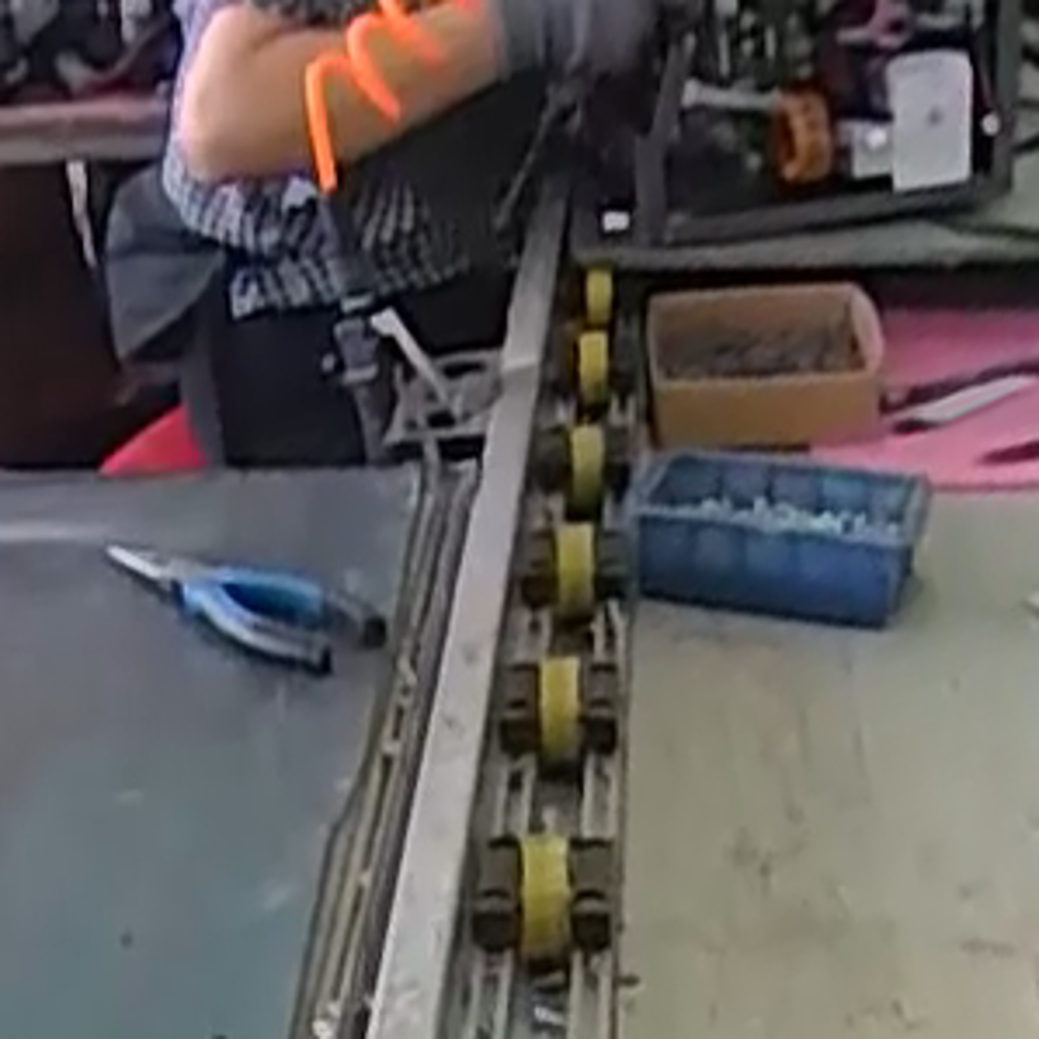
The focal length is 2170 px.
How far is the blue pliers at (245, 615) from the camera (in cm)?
99.3
